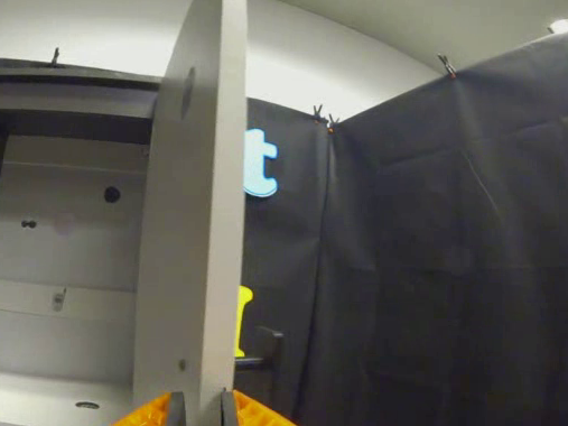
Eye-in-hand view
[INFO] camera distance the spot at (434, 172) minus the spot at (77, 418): 55.8 centimeters
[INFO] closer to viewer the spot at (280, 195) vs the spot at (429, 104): the spot at (429, 104)
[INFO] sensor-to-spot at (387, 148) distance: 101.5 centimeters
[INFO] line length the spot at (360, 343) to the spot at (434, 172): 53.8 centimeters
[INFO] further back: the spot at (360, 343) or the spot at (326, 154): the spot at (326, 154)
